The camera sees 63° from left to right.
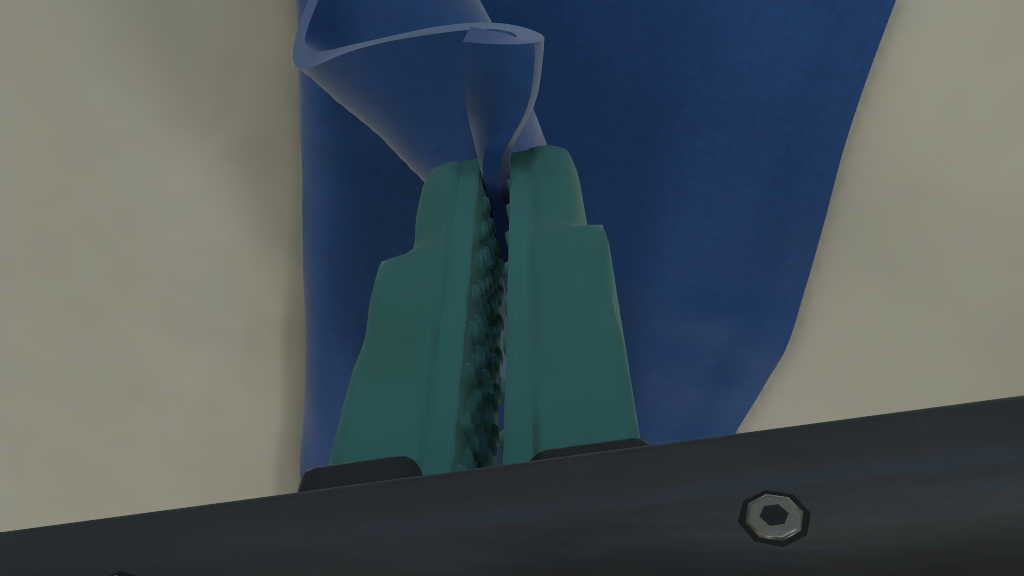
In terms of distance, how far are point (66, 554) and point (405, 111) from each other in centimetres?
10.5

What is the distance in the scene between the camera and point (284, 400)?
0.311m

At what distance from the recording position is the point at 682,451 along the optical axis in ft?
0.213

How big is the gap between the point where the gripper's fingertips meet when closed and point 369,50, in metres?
0.037

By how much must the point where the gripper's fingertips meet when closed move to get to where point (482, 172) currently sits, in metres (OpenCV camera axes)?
(-0.004, -0.004, -0.012)

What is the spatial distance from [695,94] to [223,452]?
222 millimetres

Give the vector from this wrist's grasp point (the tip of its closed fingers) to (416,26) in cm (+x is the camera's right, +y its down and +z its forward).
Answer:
(-2.0, -4.2, 3.3)

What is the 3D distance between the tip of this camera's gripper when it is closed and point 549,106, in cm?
9.5

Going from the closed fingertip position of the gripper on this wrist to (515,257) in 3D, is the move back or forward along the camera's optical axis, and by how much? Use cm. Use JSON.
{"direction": "back", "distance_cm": 3.4}

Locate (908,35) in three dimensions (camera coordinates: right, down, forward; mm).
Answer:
(109, -69, 230)

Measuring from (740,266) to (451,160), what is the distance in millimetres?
140

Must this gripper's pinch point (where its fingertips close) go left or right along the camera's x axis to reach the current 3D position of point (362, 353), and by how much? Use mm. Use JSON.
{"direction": "left", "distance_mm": 18}

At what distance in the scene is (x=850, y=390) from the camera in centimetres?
30.4

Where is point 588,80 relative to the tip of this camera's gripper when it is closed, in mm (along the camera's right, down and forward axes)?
(22, -43, 83)

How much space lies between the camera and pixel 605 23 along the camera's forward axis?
22.5 centimetres

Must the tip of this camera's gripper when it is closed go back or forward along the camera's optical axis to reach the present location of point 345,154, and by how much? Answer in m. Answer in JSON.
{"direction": "forward", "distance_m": 0.088}

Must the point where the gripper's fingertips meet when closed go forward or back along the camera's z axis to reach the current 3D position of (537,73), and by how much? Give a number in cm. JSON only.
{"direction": "back", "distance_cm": 2.0}

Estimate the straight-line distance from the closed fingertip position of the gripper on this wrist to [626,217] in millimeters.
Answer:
114

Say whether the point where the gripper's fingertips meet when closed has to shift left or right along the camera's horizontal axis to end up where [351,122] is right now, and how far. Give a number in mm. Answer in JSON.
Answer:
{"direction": "left", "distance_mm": 44}

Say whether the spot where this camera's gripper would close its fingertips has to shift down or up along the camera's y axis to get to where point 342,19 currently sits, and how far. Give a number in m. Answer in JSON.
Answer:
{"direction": "up", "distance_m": 0.040}
